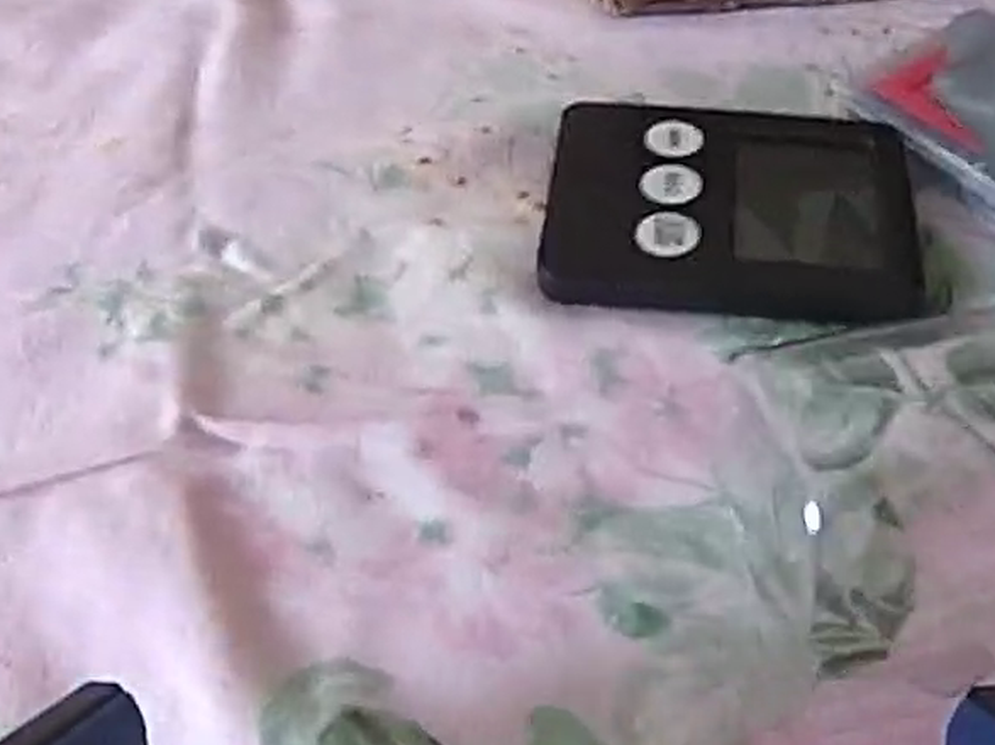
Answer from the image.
Which way should I slide the crop box to centre the black timer seen at 731,209, left or right?
Right
After mirroring the image top-to-bottom, is the floral cloth seen at 258,209 on the left or right side?
Left
